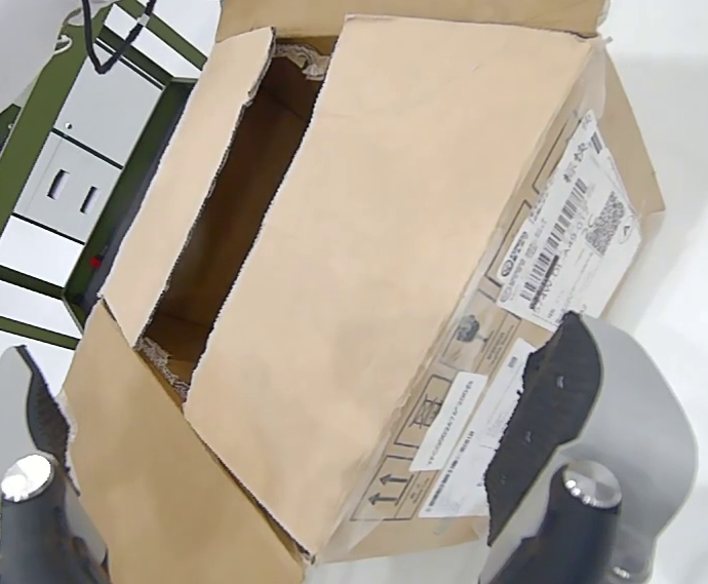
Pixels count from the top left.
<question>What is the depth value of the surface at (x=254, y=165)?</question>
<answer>0.439 meters</answer>
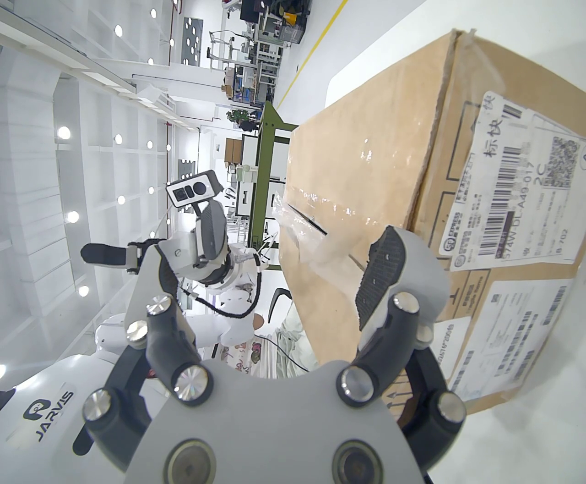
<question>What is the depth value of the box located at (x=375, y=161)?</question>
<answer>0.128 meters</answer>
